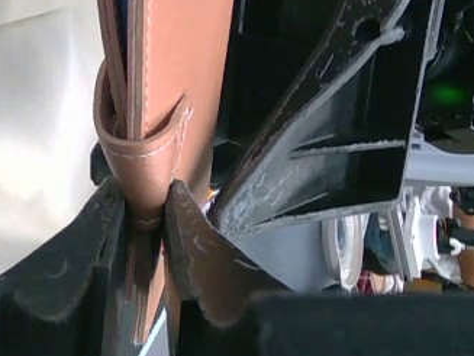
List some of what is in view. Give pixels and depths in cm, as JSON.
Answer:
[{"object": "notebook", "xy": [177, 25], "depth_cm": 11.7}]

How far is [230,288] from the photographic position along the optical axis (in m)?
0.080

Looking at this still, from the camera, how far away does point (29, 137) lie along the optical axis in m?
0.288

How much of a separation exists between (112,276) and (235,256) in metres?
0.023

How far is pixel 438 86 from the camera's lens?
12.00 inches

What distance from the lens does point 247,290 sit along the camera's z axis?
8.0cm

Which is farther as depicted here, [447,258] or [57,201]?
[447,258]

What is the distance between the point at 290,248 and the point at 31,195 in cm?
58.7

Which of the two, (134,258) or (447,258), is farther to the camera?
(447,258)

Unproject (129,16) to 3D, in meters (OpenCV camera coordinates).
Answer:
(-0.019, -0.029, 0.100)

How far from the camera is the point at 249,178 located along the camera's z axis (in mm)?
178

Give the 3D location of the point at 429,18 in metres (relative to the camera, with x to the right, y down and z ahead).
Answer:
(0.064, -0.054, 0.197)

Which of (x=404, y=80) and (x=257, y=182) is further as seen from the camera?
(x=404, y=80)

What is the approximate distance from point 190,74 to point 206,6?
0.017m

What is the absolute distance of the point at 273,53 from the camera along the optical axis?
0.725 feet

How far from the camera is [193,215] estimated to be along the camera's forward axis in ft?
0.373

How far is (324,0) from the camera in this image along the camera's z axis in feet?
0.678

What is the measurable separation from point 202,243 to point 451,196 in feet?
5.257
